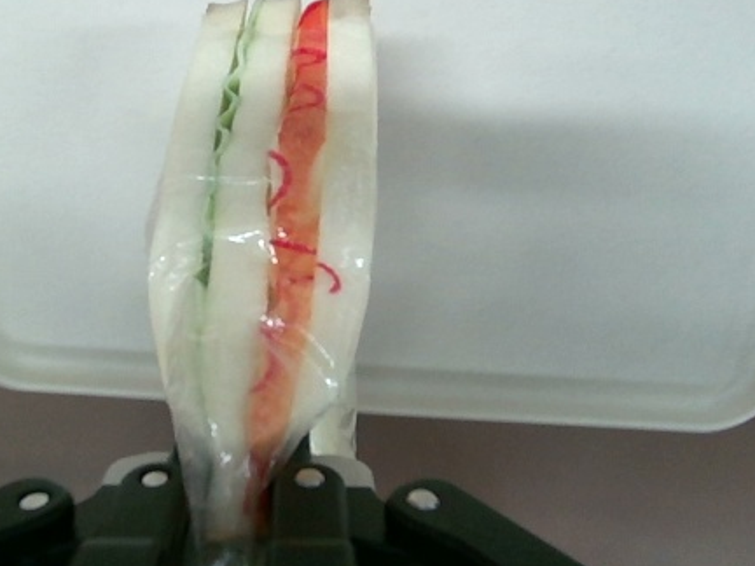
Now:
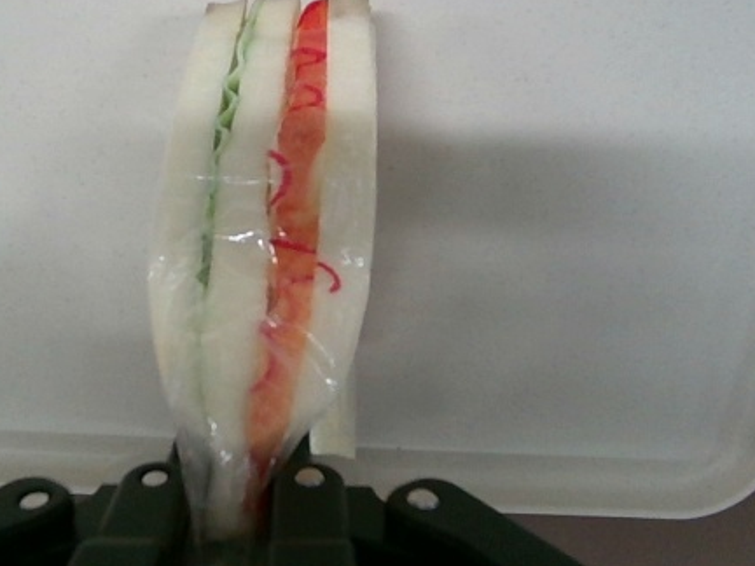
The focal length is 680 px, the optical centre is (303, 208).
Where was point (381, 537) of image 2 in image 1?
on the gripper
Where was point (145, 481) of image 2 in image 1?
on the gripper
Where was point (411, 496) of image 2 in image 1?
on the gripper
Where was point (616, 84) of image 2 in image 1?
[661, 74]
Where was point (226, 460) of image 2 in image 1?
moved
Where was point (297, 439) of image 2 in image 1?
on the gripper
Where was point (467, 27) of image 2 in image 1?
[541, 26]
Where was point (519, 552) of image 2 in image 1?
on the gripper
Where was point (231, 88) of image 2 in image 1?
moved
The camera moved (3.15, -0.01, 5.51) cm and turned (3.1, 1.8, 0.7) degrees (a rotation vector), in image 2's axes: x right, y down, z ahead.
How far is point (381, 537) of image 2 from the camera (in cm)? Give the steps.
In image 1: it moves with the camera, so can't triangulate
Depth by eye ~ 10.9 cm
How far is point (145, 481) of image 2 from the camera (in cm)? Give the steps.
In image 1: it moves with the camera, so can't triangulate
Depth by eye ~ 11.7 cm
